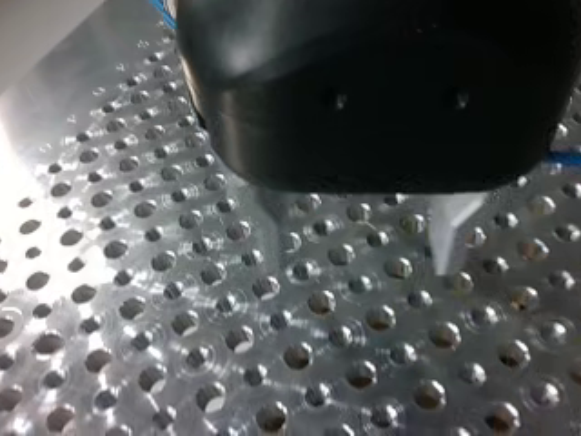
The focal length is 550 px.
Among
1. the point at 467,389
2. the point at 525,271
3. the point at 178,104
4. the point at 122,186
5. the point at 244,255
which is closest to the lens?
the point at 467,389

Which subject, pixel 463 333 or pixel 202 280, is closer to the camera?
pixel 463 333

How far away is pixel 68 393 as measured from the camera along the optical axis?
0.173 m

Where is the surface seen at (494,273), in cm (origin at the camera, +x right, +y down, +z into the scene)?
(6.7, 1.8, 17.8)

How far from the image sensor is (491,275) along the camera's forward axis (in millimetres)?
177

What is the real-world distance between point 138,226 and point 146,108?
0.235ft

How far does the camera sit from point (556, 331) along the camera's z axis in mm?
161

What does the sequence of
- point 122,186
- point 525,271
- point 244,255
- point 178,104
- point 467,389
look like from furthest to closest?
point 178,104, point 122,186, point 244,255, point 525,271, point 467,389

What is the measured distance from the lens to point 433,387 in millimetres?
157

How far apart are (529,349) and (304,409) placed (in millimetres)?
69

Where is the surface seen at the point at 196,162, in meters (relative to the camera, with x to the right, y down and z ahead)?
(-0.039, -0.023, 0.233)

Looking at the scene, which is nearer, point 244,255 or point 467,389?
point 467,389

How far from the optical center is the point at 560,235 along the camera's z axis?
18.4 cm

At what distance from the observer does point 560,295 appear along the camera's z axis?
0.554 feet

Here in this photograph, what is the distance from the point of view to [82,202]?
22.6 centimetres

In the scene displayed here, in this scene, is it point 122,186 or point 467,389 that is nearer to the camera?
point 467,389

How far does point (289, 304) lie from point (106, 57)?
182mm

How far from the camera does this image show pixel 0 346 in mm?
188

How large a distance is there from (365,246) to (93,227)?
0.105 metres

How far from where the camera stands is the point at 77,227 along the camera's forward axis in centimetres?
21.8

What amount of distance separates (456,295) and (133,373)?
105 mm

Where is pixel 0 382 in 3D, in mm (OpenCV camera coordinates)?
(-91, 52, 179)

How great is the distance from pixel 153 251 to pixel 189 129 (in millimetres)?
65
